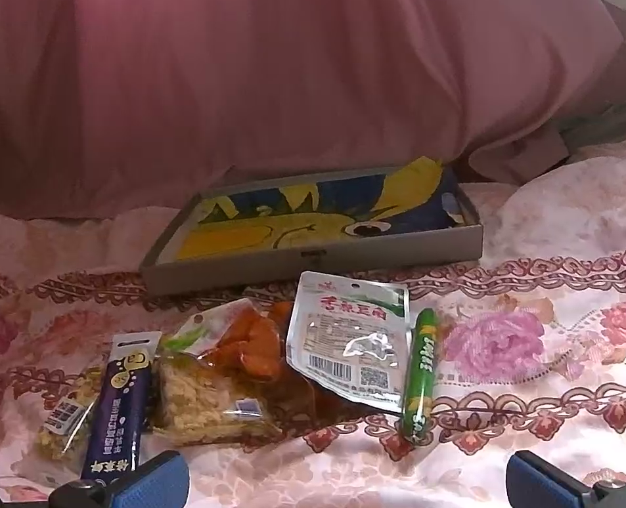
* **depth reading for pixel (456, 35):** 60 centimetres
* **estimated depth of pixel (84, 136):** 85 centimetres
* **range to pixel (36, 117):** 90 centimetres
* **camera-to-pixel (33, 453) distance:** 32 centimetres
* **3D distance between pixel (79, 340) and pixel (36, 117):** 67 centimetres
